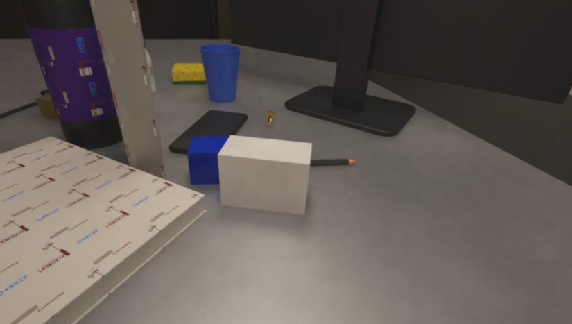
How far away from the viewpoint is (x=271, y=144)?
0.316 meters

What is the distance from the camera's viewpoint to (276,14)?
597mm

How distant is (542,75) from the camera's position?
1.371 ft

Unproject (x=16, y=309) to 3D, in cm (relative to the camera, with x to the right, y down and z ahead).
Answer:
(-17.0, 9.3, 19.3)

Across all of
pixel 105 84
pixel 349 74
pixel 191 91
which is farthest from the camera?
pixel 191 91

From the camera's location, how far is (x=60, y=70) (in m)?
0.357

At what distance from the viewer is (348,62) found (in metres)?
0.531

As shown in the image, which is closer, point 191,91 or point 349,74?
point 349,74

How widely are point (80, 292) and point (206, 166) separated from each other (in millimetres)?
169

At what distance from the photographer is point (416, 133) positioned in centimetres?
51.3

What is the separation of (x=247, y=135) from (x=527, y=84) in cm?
40.9

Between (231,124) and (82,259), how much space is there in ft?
0.977

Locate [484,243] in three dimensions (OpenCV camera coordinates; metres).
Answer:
(0.192, 0.079, 0.295)

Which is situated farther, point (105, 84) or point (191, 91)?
point (191, 91)

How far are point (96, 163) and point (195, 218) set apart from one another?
0.141 metres

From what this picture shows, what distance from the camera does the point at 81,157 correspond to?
354mm

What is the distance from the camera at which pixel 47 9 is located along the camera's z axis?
0.325 meters

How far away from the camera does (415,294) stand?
0.241 meters

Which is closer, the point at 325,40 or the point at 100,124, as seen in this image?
the point at 100,124

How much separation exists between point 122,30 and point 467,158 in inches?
18.17

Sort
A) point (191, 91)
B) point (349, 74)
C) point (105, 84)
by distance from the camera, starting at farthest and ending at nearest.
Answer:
point (191, 91) → point (349, 74) → point (105, 84)

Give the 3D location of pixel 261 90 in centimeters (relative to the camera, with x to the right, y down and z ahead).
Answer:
(-5.4, -15.8, 67.3)

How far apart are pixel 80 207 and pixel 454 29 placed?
52.6cm
